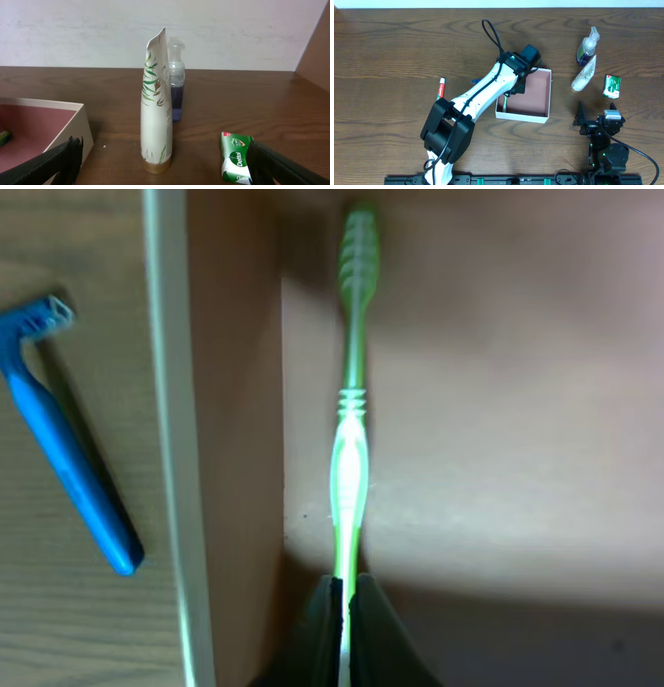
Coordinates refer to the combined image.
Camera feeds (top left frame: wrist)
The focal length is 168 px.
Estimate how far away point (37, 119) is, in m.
0.283
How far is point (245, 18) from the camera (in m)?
0.536
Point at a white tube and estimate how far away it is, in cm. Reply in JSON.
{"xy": [156, 103], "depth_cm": 19.9}
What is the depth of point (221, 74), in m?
0.596
